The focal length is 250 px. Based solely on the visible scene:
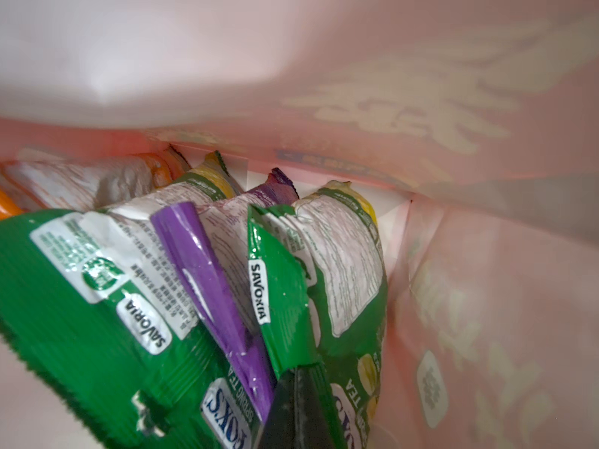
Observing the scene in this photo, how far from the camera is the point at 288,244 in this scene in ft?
0.346

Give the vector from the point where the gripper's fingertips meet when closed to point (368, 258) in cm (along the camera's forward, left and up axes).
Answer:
(4.3, -3.8, 3.8)

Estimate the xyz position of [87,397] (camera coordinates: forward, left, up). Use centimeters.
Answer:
(6.6, 5.9, -4.5)

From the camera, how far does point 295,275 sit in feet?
0.303

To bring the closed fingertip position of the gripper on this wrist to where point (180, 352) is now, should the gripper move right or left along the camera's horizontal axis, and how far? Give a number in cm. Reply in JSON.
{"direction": "left", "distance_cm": 3.8}

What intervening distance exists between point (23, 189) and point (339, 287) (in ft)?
0.416

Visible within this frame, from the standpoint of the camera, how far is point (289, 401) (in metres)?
0.074

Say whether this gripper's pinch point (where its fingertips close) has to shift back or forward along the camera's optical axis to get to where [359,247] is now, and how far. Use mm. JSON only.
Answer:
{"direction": "forward", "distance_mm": 40}

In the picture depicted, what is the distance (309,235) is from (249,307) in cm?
4.0

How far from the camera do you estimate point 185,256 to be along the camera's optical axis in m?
0.084

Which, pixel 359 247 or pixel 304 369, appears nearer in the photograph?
pixel 304 369

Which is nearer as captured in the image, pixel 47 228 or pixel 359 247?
pixel 47 228

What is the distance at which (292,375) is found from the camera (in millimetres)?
84

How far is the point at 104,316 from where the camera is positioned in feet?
0.246

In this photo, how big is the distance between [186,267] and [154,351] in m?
0.026

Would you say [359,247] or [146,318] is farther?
[359,247]

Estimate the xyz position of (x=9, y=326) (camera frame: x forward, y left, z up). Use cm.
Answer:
(6.5, 7.9, -2.6)

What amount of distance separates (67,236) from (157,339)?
1.62 inches

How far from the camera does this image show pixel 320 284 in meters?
0.106

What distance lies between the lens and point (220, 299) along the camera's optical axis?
0.083 metres

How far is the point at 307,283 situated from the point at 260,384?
37 mm

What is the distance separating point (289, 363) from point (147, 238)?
6.2 centimetres

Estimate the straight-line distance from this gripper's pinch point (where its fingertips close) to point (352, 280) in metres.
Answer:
0.049

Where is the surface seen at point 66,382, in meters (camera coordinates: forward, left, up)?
(0.065, 0.064, -0.040)

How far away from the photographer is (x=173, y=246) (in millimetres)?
85
